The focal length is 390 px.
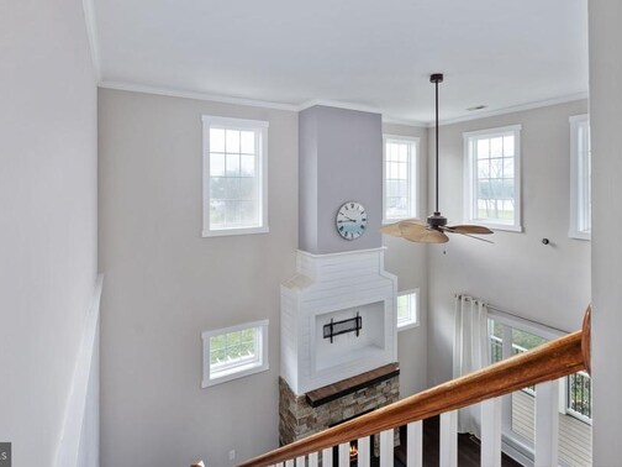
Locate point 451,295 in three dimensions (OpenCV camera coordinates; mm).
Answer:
(2289, 1018, 6328)

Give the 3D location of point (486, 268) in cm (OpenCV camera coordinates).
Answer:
(263, 53, 577)

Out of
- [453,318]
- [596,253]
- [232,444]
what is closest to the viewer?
[596,253]

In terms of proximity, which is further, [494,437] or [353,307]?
[353,307]

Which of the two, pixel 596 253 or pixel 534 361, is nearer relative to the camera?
pixel 596 253

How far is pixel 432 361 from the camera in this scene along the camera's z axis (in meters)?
6.64

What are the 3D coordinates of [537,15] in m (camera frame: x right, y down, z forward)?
(1.54, -1.48, 2.61)

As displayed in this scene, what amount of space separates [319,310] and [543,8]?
12.4 ft

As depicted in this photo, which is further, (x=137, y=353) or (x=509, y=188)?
(x=509, y=188)

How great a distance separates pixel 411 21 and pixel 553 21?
1.01 m

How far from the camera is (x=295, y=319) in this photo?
4914 millimetres

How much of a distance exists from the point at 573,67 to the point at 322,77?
241 centimetres

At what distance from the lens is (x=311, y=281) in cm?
500

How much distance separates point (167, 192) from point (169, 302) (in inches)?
48.9

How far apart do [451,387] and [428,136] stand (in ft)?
21.0

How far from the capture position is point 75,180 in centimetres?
217

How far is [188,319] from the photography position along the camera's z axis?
4.68 m

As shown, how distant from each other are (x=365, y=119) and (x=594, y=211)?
5.10 meters

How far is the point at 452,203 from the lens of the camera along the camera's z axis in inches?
250

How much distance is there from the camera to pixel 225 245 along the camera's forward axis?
16.0 ft

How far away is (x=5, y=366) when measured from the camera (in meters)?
0.90

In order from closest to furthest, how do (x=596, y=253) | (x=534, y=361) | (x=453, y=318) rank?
(x=596, y=253) → (x=534, y=361) → (x=453, y=318)

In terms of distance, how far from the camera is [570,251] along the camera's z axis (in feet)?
15.5
